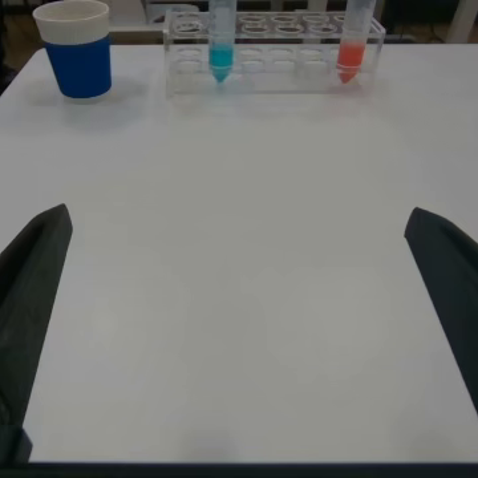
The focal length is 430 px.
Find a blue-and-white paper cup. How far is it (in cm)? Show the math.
Location: (84, 37)
Edges: (47, 50), (109, 48)
Size in the image = √((109 - 47)² + (50 - 48)²) = 62 px
True size ≈ 6.4 cm
Depth = focal length × true size / size in the image = 430 × 6.4 / 62 = 44.4 cm
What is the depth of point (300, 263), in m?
0.30
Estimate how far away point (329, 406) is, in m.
0.23
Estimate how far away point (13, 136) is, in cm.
43.1
